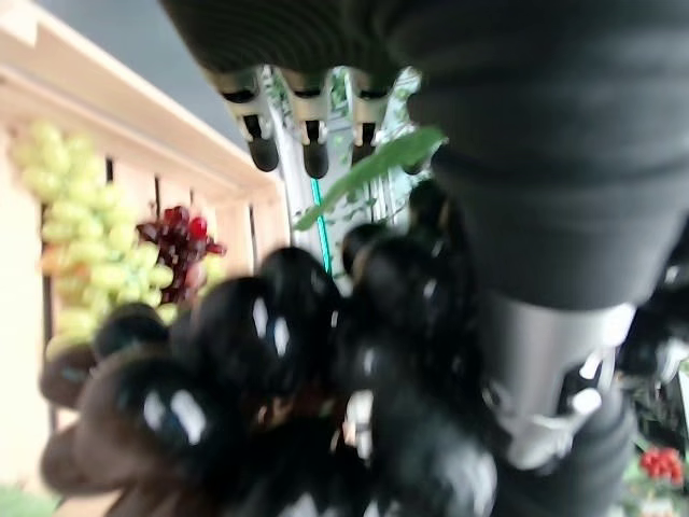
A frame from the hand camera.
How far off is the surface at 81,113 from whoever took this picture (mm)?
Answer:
~329 millimetres.
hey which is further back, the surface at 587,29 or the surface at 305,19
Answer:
The surface at 305,19.
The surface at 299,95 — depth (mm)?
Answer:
~136 millimetres.
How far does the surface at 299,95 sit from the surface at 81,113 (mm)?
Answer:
~320 millimetres.
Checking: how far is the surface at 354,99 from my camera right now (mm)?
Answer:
~141 millimetres.
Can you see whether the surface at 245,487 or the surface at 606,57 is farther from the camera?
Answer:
The surface at 245,487.
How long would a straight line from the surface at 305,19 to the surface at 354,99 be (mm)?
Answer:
~74 millimetres.
